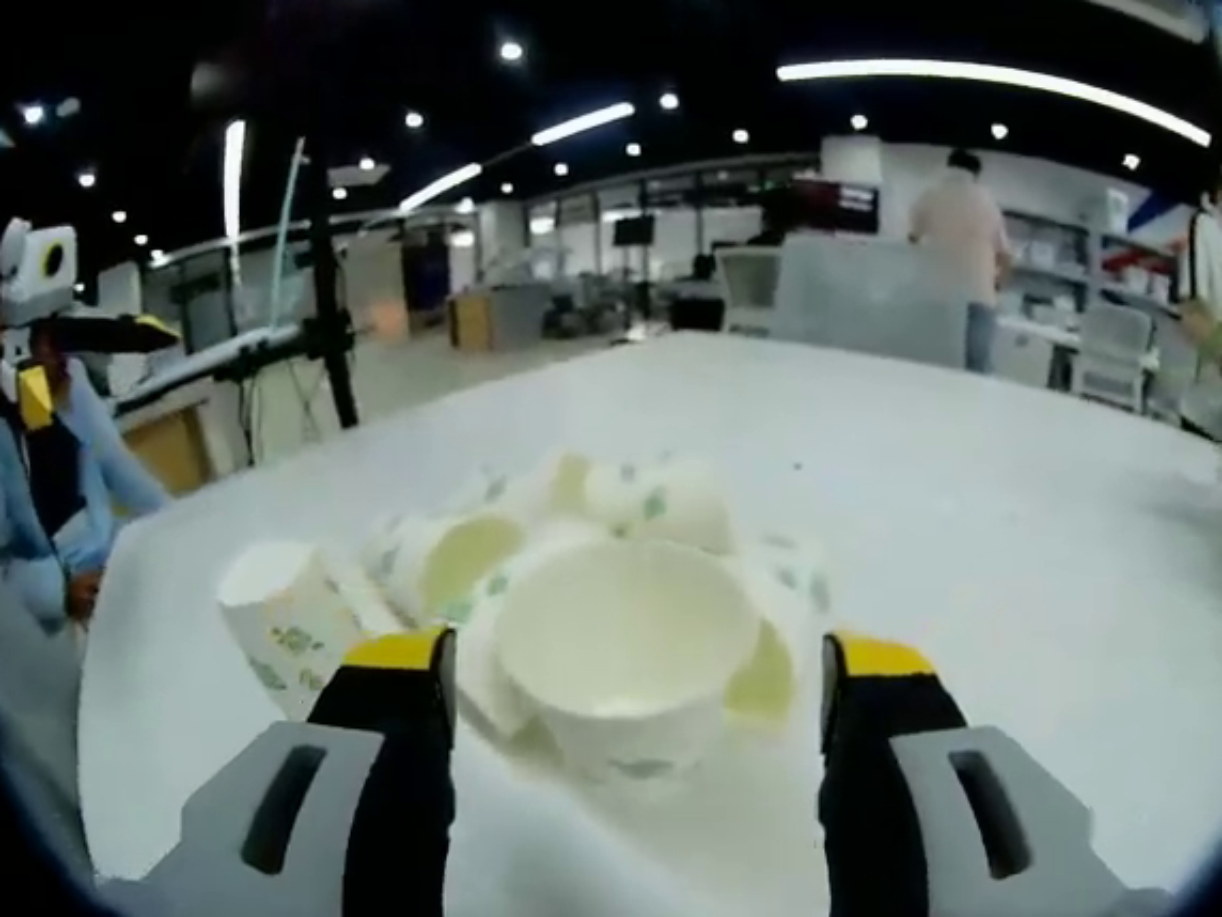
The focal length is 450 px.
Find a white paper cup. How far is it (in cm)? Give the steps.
Position in the image: (669, 499)
Edges: (587, 497), (727, 508)
Apparent span = √((727 - 587)² + (508 - 497)²) = 140 px
True span ≈ 7.6 cm
Depth = focal length · true span / apparent span = 450 · 7.6 / 140 = 24.4 cm
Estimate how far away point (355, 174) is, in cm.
413.1
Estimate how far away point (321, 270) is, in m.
0.539
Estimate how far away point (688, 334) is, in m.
1.065
